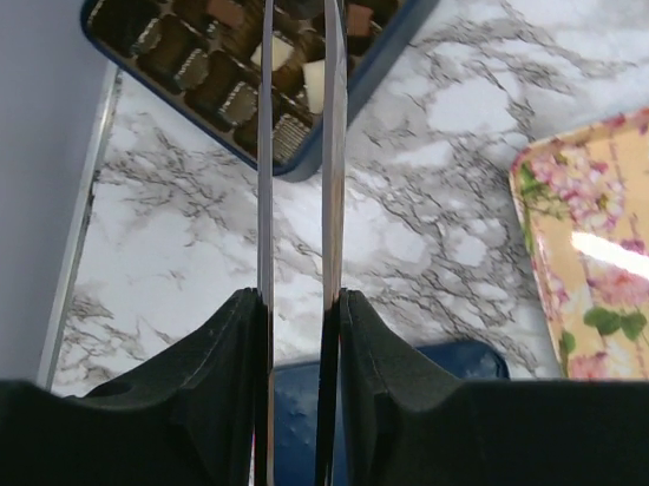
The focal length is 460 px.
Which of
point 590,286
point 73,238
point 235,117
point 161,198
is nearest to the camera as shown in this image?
point 590,286

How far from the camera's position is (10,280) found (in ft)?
1.200

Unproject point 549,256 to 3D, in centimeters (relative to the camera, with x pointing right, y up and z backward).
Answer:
(15.1, -0.9, -31.1)

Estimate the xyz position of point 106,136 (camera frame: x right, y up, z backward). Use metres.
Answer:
(-0.176, 0.086, -0.370)

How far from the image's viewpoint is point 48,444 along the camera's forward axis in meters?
0.036

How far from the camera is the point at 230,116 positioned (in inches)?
13.40

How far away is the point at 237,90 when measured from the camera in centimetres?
33.7

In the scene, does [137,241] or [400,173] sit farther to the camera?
[137,241]

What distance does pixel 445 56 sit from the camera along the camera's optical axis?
32.0 cm

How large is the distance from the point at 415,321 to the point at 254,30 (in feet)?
0.754

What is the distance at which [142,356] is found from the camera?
0.372m

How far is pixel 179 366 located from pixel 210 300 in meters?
0.282

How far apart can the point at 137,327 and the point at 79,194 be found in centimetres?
12.7

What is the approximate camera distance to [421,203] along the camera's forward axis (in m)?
0.327

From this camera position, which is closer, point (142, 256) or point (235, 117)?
point (235, 117)

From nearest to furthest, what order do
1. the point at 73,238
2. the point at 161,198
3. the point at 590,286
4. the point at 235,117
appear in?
the point at 590,286 < the point at 235,117 < the point at 161,198 < the point at 73,238

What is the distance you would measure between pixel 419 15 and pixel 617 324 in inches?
9.46

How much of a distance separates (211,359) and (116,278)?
321mm

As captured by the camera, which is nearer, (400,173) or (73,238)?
(400,173)

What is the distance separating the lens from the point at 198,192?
35.6 cm

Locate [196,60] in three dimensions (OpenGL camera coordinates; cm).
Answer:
(-8.8, 12.6, -31.7)

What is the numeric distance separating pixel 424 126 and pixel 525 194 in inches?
3.26

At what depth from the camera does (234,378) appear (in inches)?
3.57
